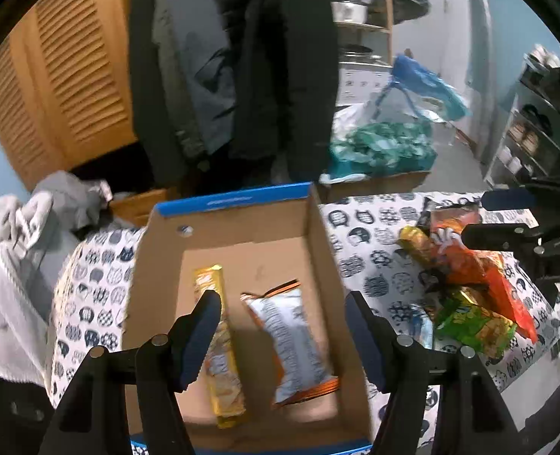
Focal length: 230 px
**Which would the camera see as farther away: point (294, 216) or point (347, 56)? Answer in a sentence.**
The more distant is point (347, 56).

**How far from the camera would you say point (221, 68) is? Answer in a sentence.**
It's about 458 mm away.

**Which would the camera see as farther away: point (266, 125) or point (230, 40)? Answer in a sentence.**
Point (266, 125) is the more distant one.

